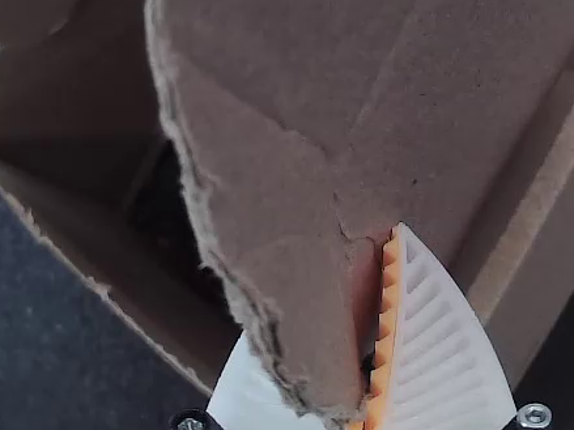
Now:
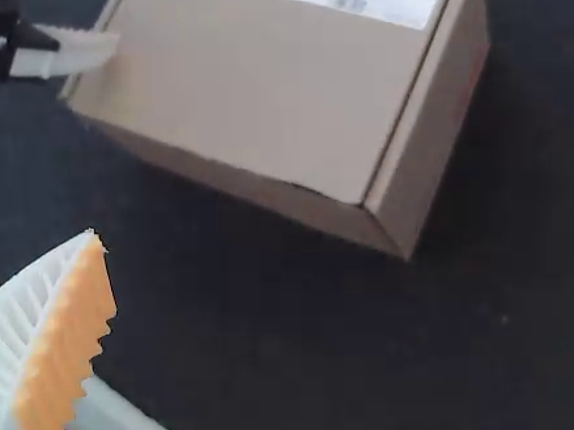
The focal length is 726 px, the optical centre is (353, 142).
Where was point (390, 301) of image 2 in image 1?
out of view
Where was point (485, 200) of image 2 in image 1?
out of view
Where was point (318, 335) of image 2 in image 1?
out of view
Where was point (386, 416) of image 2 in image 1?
out of view
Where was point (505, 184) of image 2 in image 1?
out of view
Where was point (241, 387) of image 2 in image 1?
out of view
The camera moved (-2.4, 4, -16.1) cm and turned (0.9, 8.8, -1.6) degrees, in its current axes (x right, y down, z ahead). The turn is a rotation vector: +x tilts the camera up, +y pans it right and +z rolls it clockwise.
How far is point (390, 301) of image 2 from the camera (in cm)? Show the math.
Same point in image 1: out of view, so can't triangulate
Depth by eye: about 34.7 cm
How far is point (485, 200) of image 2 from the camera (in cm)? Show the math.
Same point in image 1: out of view, so can't triangulate
Depth by eye: about 35.6 cm
